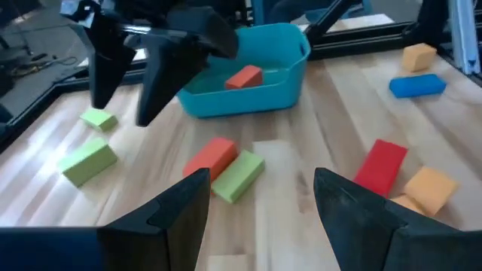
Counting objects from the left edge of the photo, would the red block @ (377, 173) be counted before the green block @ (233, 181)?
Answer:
no
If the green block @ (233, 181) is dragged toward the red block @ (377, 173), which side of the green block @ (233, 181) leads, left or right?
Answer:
right
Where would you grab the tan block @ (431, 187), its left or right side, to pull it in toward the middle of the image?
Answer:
left
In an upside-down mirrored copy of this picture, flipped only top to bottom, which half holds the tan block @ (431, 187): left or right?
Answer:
right
